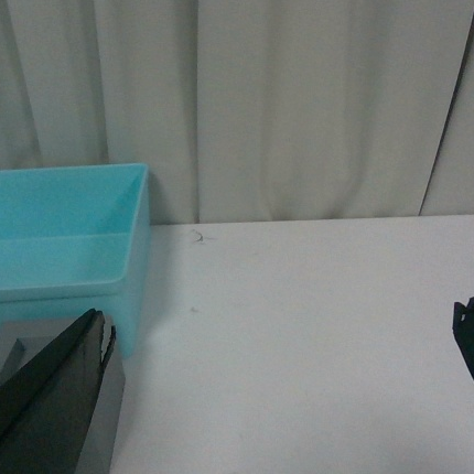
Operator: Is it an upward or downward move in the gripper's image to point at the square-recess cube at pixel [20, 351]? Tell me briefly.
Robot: Needs to go down.
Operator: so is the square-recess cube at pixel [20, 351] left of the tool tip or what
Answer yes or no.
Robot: yes
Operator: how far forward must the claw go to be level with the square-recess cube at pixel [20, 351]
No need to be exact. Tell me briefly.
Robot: About 161 millimeters.
